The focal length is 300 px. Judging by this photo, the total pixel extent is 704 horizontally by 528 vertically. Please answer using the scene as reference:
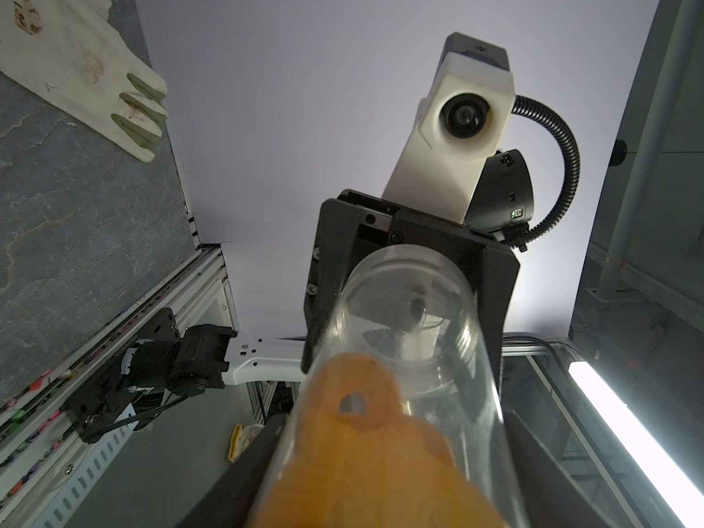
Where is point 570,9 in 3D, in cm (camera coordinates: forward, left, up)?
(52.1, -40.9, 44.7)

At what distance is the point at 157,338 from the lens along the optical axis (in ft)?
1.745

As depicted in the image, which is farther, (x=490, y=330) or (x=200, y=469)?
(x=200, y=469)

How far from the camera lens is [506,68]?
0.109 metres

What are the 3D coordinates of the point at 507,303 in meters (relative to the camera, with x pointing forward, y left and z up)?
(0.137, -0.073, -0.017)

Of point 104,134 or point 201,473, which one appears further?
point 201,473

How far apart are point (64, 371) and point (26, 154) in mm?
228

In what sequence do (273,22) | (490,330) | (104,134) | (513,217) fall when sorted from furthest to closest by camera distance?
(273,22)
(104,134)
(513,217)
(490,330)

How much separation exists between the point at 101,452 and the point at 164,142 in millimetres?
445

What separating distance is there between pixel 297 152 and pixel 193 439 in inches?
22.82

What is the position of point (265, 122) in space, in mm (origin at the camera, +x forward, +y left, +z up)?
(624, 168, 265)

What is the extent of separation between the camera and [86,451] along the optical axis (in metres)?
0.418

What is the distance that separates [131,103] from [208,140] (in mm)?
166

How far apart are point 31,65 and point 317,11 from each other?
0.406 meters

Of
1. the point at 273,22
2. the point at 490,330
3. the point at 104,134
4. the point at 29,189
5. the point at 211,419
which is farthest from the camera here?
the point at 211,419

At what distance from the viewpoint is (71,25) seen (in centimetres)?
38.8

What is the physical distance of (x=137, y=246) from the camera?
0.503 metres

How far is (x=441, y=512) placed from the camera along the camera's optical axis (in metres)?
0.057

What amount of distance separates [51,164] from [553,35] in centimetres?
80.0

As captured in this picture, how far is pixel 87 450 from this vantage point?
0.419 meters

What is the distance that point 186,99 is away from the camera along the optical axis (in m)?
0.604

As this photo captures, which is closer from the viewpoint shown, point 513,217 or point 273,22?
point 513,217

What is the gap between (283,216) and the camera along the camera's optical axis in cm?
71.1
